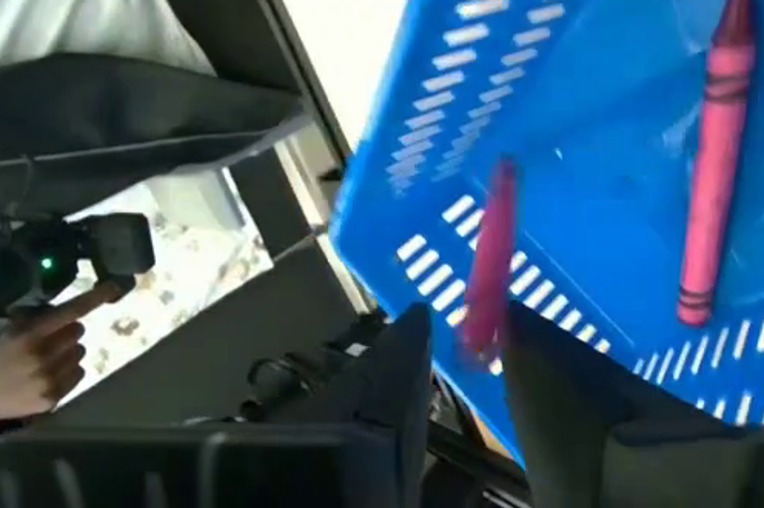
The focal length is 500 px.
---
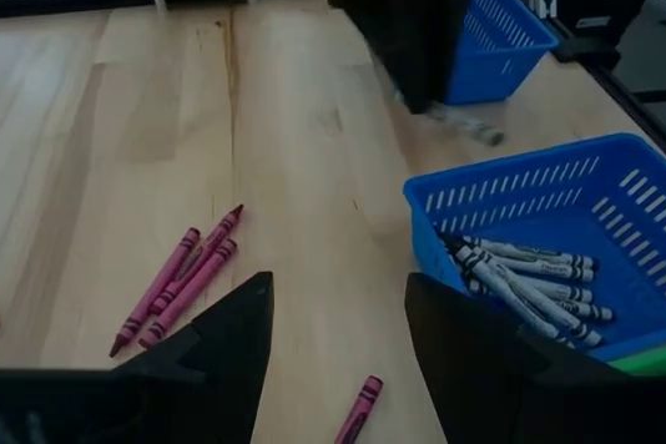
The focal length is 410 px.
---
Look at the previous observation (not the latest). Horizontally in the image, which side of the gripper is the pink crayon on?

right

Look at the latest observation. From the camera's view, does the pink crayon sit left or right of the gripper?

left

